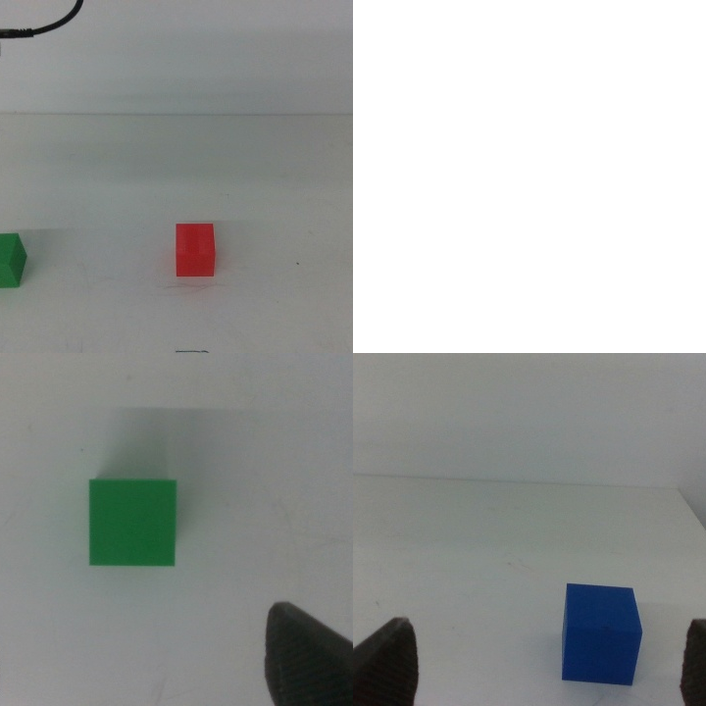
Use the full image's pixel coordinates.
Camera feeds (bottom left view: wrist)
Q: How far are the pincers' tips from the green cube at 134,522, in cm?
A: 12.9
